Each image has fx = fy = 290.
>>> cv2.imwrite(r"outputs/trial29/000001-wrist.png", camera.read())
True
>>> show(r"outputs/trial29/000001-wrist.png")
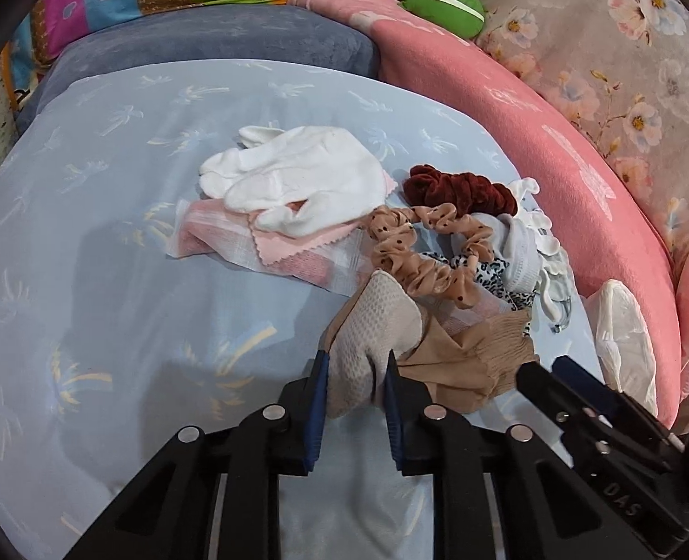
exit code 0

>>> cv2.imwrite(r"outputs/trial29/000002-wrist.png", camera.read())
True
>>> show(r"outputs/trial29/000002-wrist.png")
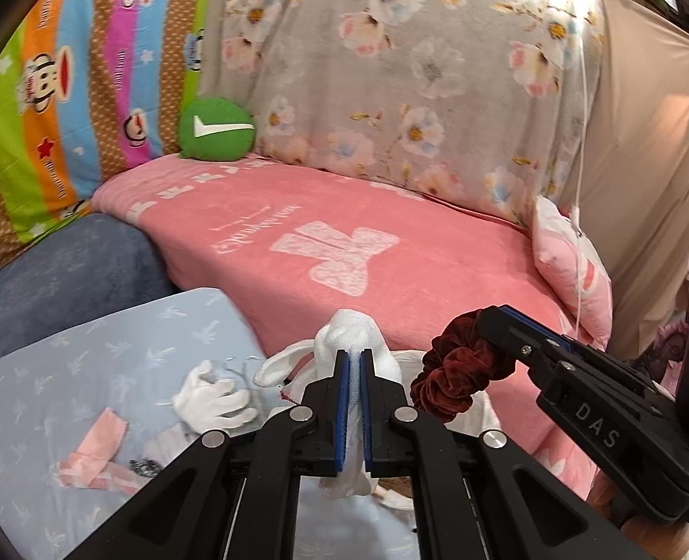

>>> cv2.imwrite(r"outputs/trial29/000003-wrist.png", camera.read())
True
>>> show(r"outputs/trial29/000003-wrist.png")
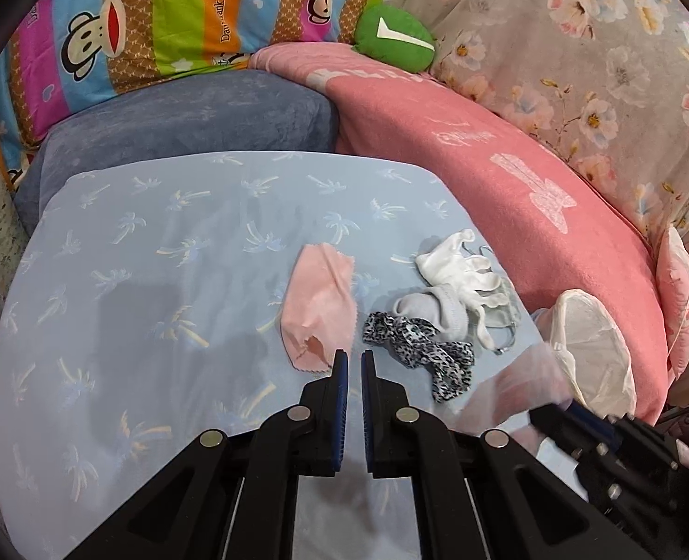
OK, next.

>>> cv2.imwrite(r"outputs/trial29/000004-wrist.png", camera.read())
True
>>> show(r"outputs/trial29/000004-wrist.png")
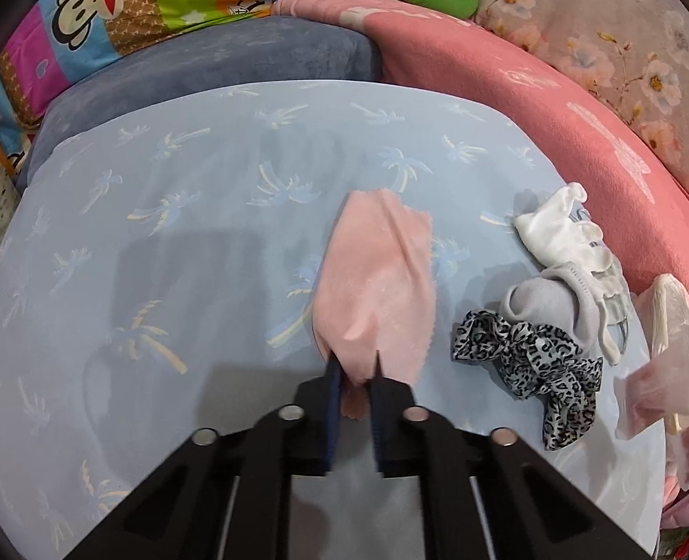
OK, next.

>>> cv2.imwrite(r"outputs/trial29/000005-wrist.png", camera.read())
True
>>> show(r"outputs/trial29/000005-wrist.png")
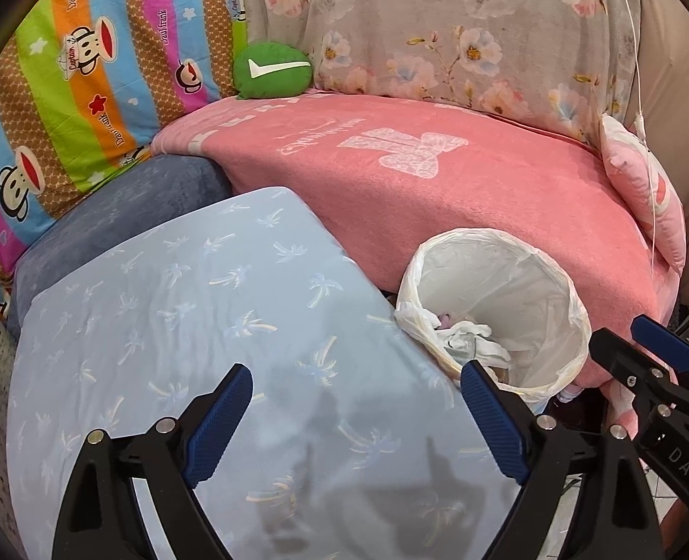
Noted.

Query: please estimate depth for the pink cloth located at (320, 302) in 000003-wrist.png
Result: About 24.6 cm
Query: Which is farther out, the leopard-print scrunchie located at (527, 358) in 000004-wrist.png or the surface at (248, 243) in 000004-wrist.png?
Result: The surface at (248, 243) in 000004-wrist.png
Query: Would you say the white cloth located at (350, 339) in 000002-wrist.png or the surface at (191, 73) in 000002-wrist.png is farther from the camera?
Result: The surface at (191, 73) in 000002-wrist.png
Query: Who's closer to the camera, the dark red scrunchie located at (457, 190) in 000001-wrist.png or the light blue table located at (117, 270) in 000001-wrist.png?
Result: The light blue table
